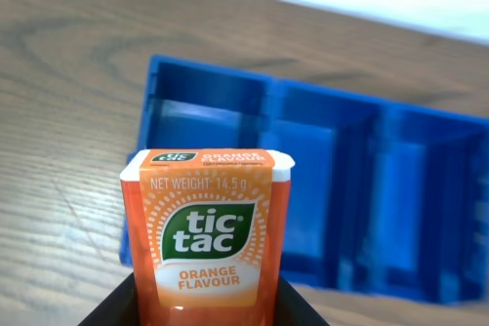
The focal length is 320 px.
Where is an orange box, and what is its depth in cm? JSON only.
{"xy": [205, 195], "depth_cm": 6.8}
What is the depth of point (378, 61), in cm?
34.7
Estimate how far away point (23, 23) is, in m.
0.313
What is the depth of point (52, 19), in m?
0.316
